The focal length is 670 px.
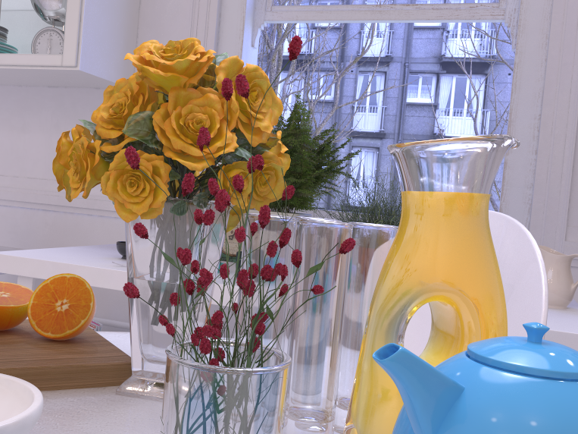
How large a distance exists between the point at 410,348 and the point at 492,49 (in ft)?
15.9

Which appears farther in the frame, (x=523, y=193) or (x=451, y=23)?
(x=451, y=23)

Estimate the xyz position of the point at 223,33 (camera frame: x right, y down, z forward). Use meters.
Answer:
(-0.26, -0.74, 2.71)

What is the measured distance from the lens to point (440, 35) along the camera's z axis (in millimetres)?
5703

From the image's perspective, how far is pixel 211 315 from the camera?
2681mm

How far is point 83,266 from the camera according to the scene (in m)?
1.69

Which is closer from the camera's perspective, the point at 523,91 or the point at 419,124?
the point at 523,91

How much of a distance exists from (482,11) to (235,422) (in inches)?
95.8

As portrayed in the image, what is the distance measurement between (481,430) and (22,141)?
9.70ft

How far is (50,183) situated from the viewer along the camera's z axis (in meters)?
2.90

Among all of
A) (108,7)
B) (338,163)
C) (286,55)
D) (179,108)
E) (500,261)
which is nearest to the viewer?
(179,108)

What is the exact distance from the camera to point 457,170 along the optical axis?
513 millimetres

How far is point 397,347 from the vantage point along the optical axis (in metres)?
0.33

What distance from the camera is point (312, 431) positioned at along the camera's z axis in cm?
54

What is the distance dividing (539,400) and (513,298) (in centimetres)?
76

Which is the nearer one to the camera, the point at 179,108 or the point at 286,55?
the point at 179,108

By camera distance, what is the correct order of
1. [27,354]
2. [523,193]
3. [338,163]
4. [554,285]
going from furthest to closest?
1. [523,193]
2. [338,163]
3. [554,285]
4. [27,354]

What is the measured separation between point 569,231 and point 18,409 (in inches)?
85.0

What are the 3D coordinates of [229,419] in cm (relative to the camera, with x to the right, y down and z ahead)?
(-3, 11, 36)

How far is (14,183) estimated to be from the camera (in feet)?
9.67

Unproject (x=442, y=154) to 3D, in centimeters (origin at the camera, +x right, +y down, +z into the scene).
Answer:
(11, -5, 51)

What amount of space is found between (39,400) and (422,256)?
0.29 meters

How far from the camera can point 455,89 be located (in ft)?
18.6
